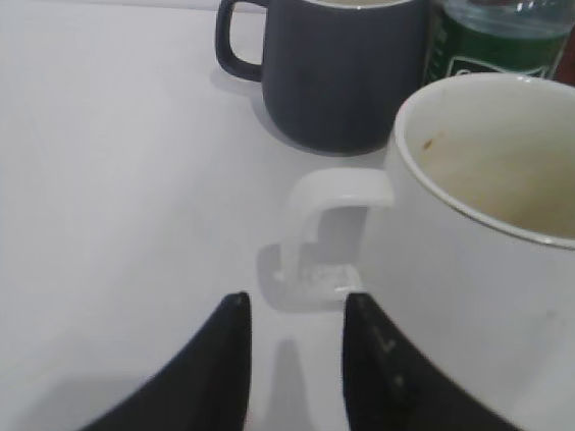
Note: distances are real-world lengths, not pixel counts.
the spot at pixel <305, 390> to the spot at pixel <410, 103> straight line: 11 centimeters
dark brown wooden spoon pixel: not in the image
